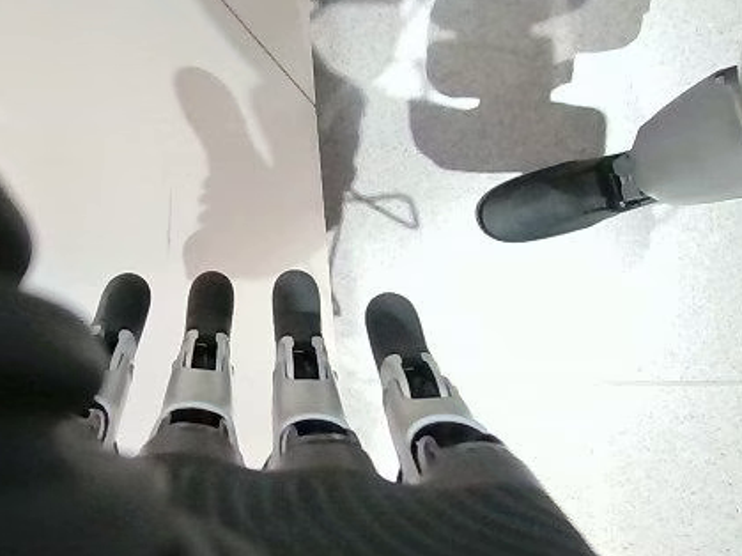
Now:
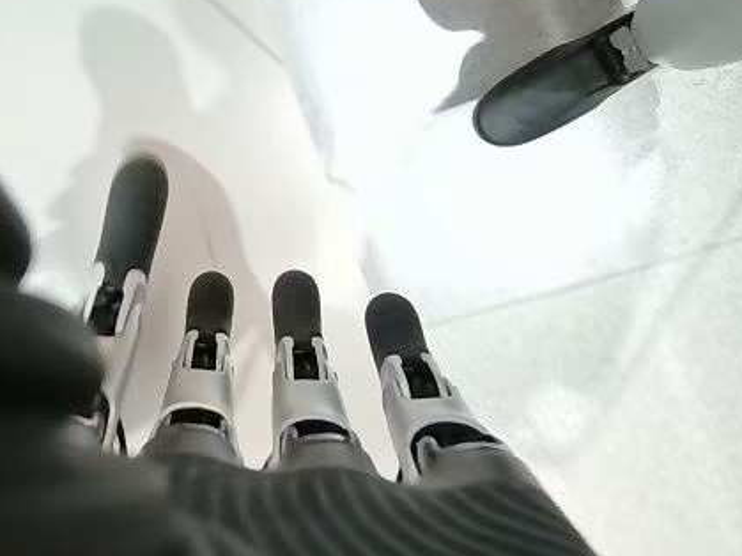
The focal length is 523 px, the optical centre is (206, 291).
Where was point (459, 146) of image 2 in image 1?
[460, 234]
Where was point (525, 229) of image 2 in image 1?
[500, 321]
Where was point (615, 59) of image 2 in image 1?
[615, 185]
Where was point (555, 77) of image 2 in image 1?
[556, 189]
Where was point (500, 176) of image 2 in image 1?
[489, 266]
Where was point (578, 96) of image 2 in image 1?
[575, 211]
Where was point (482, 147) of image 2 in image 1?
[481, 239]
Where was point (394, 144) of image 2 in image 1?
[400, 212]
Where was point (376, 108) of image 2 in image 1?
[393, 175]
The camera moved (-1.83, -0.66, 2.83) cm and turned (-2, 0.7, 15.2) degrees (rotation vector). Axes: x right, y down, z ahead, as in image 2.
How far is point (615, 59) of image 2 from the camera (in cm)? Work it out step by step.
Match in image 1: (615, 185)
Lens distortion: small
Corrected for the turn = (615, 185) rotated by (2, -0.7, -15.2) degrees = (565, 64)
Shift in x = 565 - 615 = -50 px
Pixels from centre = 565 - 206 = 359 px
Depth = (focal length * move right - pixels from centre * move ahead) / shift = (523 * (-1.83) - 359 * 2.83) / (-50) = (-957.09 - 1015.97) / (-50) = -1973.06 / (-50) = 39.5 cm
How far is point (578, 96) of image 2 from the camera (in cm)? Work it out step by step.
Match in image 1: (575, 211)
Lens distortion: small
Corrected for the turn = (575, 211) rotated by (2, -0.7, -15.2) degrees = (533, 100)
Shift in x = 533 - 578 = -45 px
Pixels from centre = 533 - 206 = 327 px
Depth = (focal length * move right - pixels from centre * move ahead) / shift = (523 * (-1.83) - 327 * 2.83) / (-45) = (-957.09 - 925.41) / (-45) = -1882.5 / (-45) = 41.8 cm
